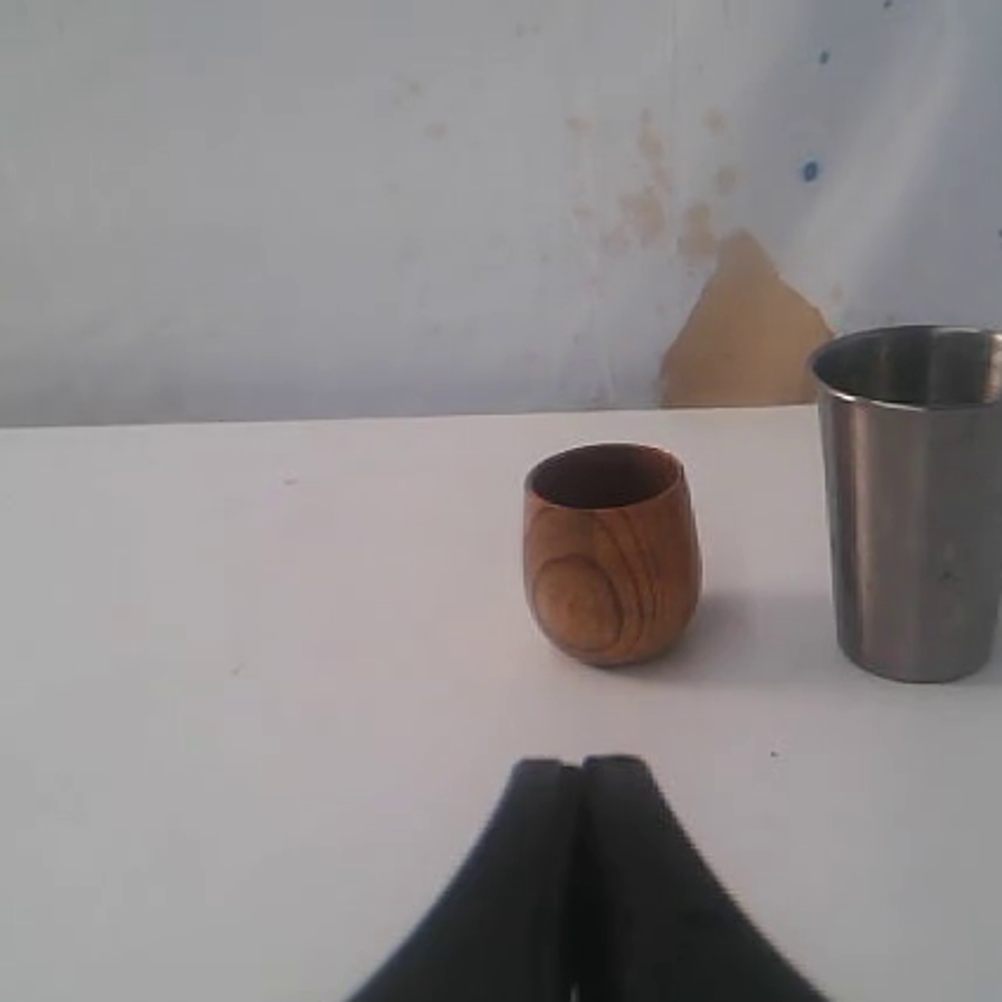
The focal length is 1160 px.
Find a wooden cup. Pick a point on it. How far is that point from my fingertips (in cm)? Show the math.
Where the fingertips would meet: pixel (575, 823), depth ≈ 12.0 cm
Wooden cup: pixel (607, 536), depth ≈ 44.1 cm
Forward = object depth - fingertip depth = 44.1 - 12.0 = 32.1 cm
Right of the fingertips ≈ 1.6 cm
Down from the fingertips ≈ -2.3 cm
Distance = √(forward² + right² + down²) = √(32.1² + 1.6² + (-2.3)²) = 32.2 cm
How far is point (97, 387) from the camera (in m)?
0.836
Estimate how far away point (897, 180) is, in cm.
71.4
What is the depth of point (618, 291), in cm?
76.4
